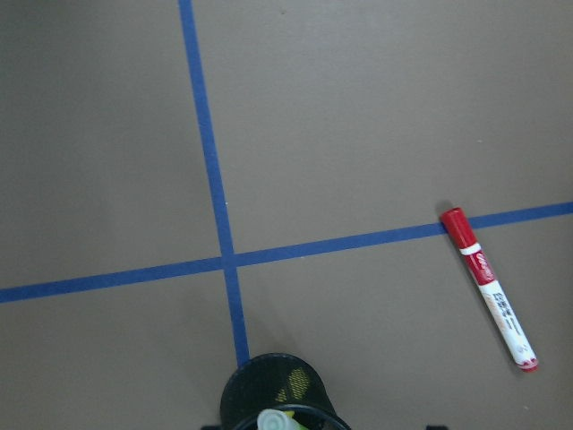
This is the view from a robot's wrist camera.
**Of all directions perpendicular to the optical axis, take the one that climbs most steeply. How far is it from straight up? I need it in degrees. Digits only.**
83

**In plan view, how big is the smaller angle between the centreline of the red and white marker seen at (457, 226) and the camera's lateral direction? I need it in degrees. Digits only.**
62

